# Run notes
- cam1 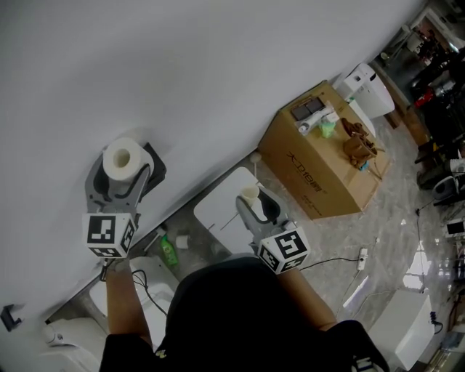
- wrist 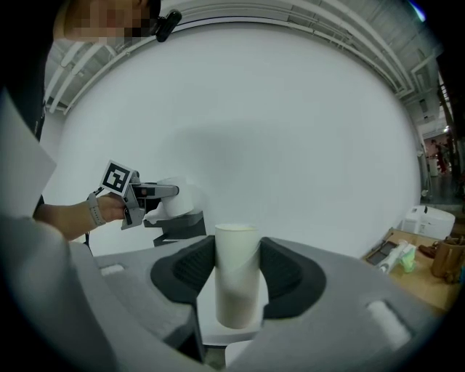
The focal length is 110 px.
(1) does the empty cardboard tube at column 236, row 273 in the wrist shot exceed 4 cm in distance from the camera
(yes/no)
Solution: Yes
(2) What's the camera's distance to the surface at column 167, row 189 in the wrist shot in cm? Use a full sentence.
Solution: The camera sees the surface at column 167, row 189 in the wrist shot at a depth of 25.4 cm.
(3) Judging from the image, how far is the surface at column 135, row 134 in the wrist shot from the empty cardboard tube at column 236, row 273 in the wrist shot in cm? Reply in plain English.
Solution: Straight-line distance, the surface at column 135, row 134 in the wrist shot to the empty cardboard tube at column 236, row 273 in the wrist shot: 60.6 cm.
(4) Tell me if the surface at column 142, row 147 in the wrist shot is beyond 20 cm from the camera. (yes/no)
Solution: Yes
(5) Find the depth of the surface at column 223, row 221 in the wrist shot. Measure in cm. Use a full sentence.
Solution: The camera's distance to the surface at column 223, row 221 in the wrist shot comes out to 34.8 cm.
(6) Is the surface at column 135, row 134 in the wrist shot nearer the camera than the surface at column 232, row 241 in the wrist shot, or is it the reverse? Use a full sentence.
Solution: Looking at the surface at column 135, row 134 in the wrist shot and the surface at column 232, row 241 in the wrist shot, what sits nearer the lens is the surface at column 232, row 241 in the wrist shot.
